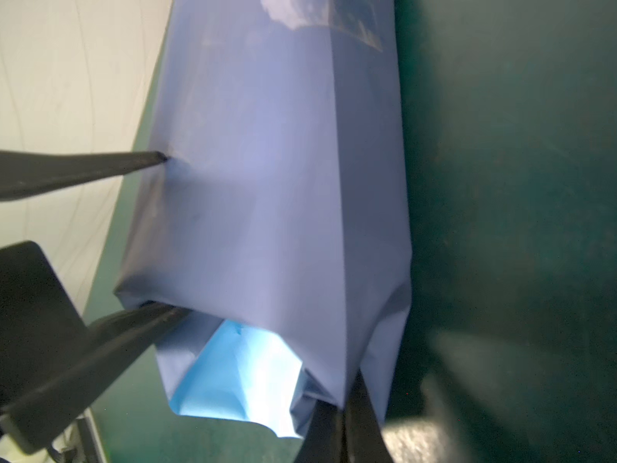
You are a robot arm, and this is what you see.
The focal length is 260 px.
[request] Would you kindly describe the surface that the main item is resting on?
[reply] A dark green, flat surface
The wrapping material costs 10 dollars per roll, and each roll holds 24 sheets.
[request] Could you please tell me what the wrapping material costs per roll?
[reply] 10 dollars
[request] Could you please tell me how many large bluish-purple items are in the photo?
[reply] There is one large bluish-purple item.
[request] Looking at this photo, what's the depth of the paper @ x=273, y=180?
[reply] 2.9 inches
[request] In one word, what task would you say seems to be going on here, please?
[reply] Folding
[request] Which sits closer to the camera, the surface at x=530, y=440 or the surface at x=476, y=147, in this frame?
[reply] the surface at x=530, y=440
[request] camera distance: the surface at x=208, y=367 less than the surface at x=490, y=45? Answer yes or no.
[reply] no
[request] Distance of the surface at x=329, y=16 from the lens?
[reply] 3.2 inches
